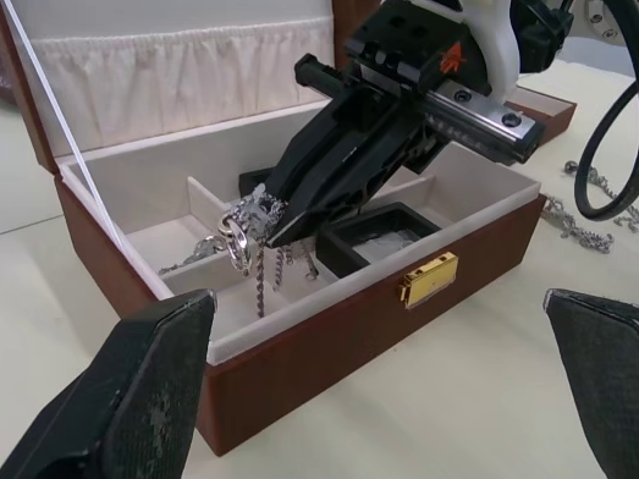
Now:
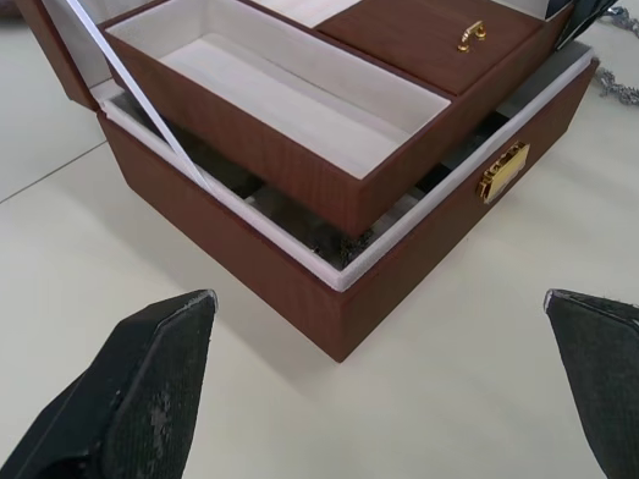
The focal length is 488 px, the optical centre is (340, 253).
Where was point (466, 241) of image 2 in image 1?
[394, 352]
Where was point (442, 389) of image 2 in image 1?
out of view
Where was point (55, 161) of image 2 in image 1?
[18, 223]
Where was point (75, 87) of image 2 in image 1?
[41, 152]
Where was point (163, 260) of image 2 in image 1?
[79, 326]
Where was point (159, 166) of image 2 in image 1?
[91, 229]
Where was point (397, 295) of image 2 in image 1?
[297, 390]
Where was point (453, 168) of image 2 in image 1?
[371, 262]
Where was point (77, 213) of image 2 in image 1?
[17, 271]
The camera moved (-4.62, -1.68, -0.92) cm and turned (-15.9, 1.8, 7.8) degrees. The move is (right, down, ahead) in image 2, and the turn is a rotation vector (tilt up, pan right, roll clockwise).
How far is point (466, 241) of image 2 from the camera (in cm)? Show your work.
In image 1: (394, 352)
Lens distortion: small
Corrected for the turn = (394, 352) rotated by (15.9, -1.8, -7.8) degrees = (381, 208)
Disparity in x = 381 - 466 = -85 px
Pixels from centre = 381 - 340 = 41 px
Depth = (focal length * move right - pixels from centre * move ahead) / disparity = (488 * (-4.62) - 41 * (-0.92)) / (-85) = (-2254.56 - (-37.72)) / (-85) = -2216.84 / (-85) = 26.1 cm
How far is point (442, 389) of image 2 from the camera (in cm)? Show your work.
In image 1: out of view, so can't triangulate
Depth: about 21.3 cm
